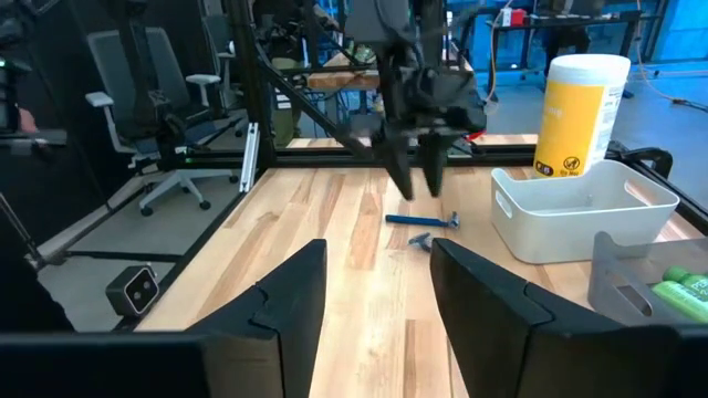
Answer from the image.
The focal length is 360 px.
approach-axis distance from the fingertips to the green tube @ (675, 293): 0.217 metres
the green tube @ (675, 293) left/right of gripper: right
